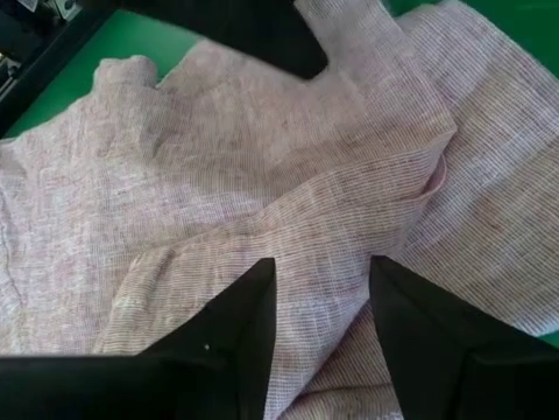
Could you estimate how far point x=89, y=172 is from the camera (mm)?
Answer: 213 millimetres.
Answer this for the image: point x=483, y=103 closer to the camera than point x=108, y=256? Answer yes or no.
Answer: Yes.
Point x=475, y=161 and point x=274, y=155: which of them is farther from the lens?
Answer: Point x=274, y=155.
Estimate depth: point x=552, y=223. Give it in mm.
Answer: 116 millimetres.
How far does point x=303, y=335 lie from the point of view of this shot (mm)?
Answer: 127 millimetres.
